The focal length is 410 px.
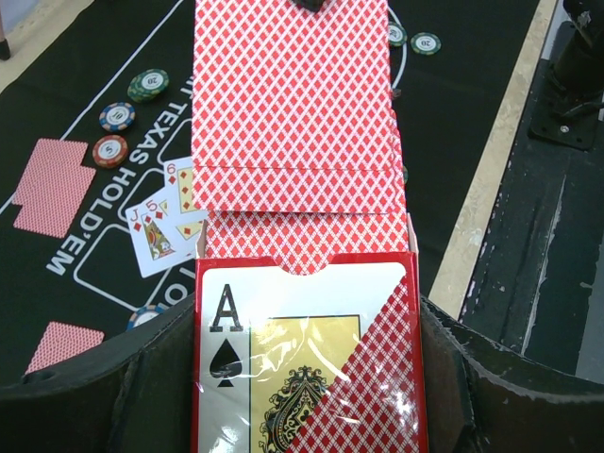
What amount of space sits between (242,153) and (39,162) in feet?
1.580

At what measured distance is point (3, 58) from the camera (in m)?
0.582

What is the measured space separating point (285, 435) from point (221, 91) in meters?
0.103

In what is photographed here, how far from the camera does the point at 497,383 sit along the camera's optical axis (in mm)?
65

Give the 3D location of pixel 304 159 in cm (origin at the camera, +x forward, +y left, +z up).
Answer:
(12.6, -0.1, 2.1)

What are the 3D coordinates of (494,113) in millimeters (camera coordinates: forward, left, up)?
(479, -236, 138)

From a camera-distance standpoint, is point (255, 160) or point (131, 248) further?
point (131, 248)

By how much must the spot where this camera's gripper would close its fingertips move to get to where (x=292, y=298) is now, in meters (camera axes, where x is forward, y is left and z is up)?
(-0.034, 0.006, 0.005)

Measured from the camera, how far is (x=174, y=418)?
7.6 centimetres

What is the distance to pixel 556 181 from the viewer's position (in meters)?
0.430

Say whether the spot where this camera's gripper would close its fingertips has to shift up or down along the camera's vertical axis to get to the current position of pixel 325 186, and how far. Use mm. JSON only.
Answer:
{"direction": "up", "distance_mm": 38}

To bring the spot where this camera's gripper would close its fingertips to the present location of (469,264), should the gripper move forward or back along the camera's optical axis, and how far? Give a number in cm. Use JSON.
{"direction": "forward", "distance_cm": 25.8}

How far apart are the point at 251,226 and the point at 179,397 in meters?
0.057

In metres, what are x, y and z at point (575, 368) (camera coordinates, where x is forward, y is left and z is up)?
(0.351, -0.251, -0.131)

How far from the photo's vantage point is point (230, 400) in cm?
10.7

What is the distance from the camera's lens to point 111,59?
22.33 inches

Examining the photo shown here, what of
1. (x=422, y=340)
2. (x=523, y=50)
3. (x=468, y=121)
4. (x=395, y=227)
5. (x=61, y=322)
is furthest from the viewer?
(x=523, y=50)

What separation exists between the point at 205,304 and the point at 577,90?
523 millimetres

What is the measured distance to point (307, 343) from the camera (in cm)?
11.0

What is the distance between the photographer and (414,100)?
0.497 metres

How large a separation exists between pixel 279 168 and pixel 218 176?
0.019m

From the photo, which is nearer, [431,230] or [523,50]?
[431,230]

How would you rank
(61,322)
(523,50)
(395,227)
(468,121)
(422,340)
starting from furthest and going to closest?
(523,50) > (468,121) > (61,322) > (395,227) > (422,340)

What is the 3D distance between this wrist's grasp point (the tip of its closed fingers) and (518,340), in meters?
0.310

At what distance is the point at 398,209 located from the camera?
0.123 meters

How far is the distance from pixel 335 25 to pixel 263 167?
0.182 feet
